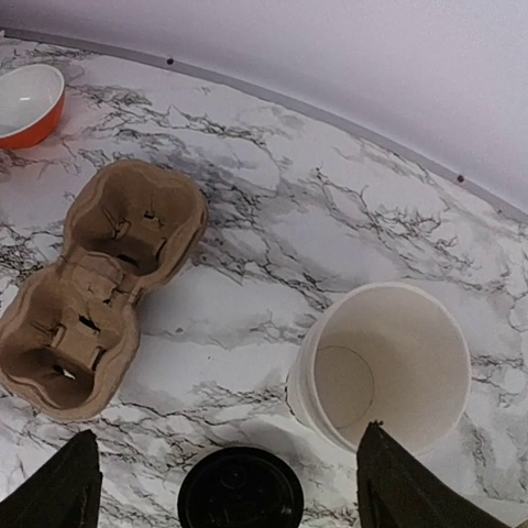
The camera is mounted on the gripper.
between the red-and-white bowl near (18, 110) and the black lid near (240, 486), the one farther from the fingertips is the red-and-white bowl.
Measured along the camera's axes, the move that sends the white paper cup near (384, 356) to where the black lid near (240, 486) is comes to 4 inches left, 4 inches down and 1 inch forward.
